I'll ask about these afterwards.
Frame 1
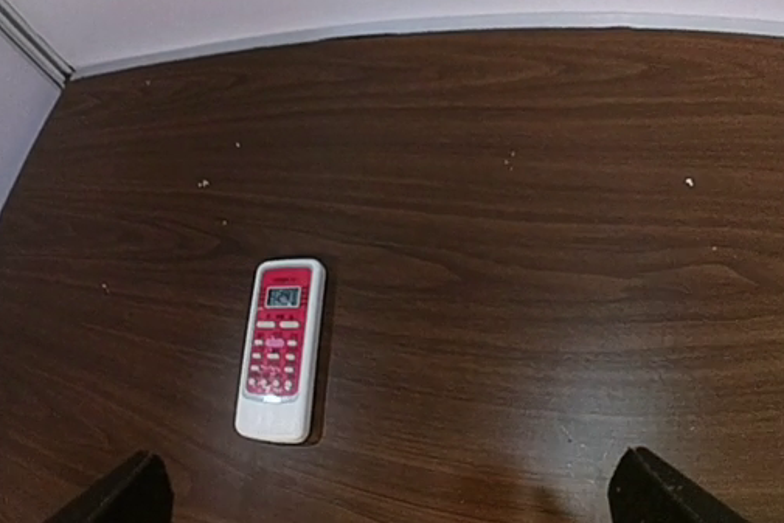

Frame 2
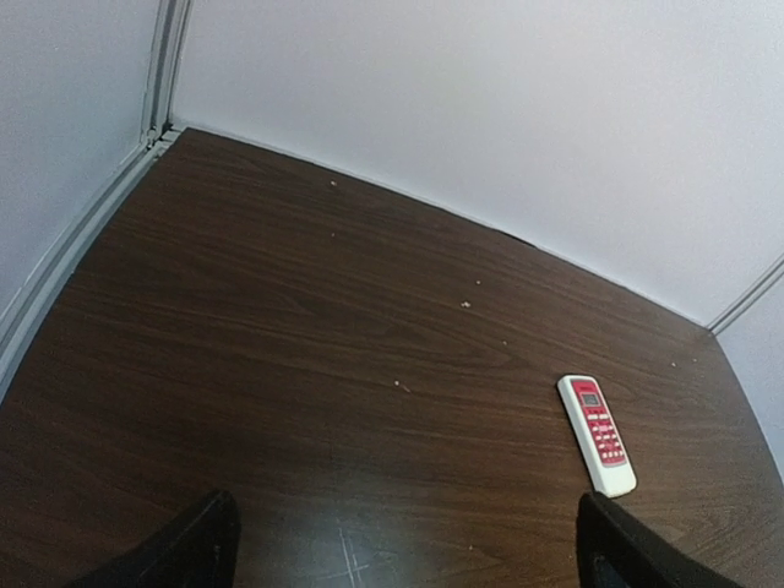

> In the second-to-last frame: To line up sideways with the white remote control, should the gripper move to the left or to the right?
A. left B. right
A.
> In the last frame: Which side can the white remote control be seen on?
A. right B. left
A.
